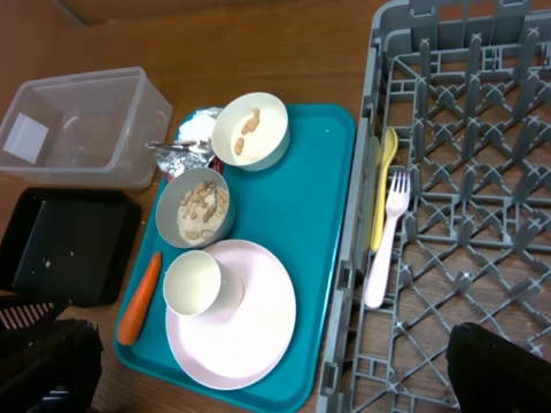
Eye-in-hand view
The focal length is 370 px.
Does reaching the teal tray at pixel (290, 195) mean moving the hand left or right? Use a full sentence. To reach the teal tray at pixel (290, 195), the hand has to go right.
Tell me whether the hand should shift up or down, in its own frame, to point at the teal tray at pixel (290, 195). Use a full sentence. For pointing at the teal tray at pixel (290, 195), the required vertical shift in the end effector's frame is down.
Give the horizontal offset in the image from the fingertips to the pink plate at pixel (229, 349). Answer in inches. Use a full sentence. Compared with the fingertips, the pink plate at pixel (229, 349) sits off to the side by 2 in left.
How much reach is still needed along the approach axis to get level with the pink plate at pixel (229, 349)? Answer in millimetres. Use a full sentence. In the pointing direction, the distance still to close between the jaws and the pink plate at pixel (229, 349) is 284 mm.
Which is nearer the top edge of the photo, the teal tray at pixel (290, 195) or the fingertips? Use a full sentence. The teal tray at pixel (290, 195) is closer to the top edge than the fingertips.
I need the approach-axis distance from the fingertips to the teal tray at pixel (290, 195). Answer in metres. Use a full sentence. The forward distance from the fingertips along the approach axis to the teal tray at pixel (290, 195) is 0.41 m.
